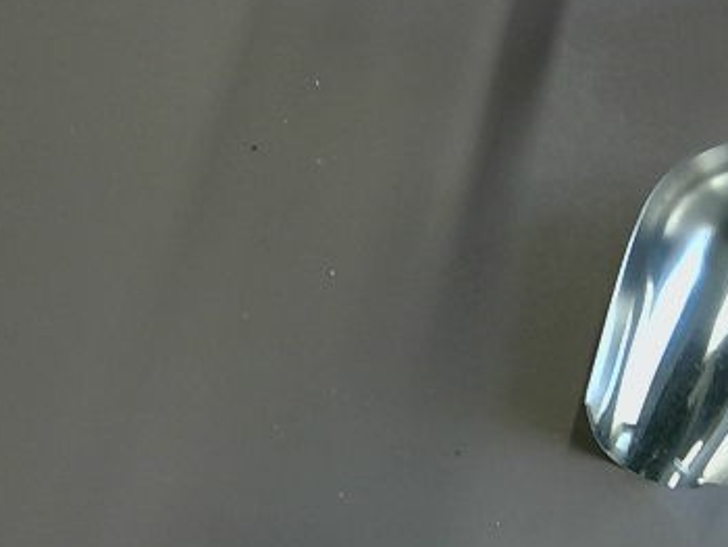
Does the spot at 658,136 lie beyond 70 cm of the camera? (yes/no) -> No
What distance is the spot at 53,425 from the camera at, in centimetres? Digits only. -> 42.7
the depth at the spot at 21,17, in centimetres? Digits only. -> 48.4
depth from camera for the spot at 175,134
[centimetres] Digits only. -> 46.0
From where this photo was taken, how far away is the spot at 699,392, in centimetres? Digits only. -> 38.5
The spot at 412,65 is how far from the camera, in centimetres? Digits only. -> 46.0
What is the direct line distance between the spot at 21,17 and the spot at 412,65, in centimetres? Digits only. -> 19.1
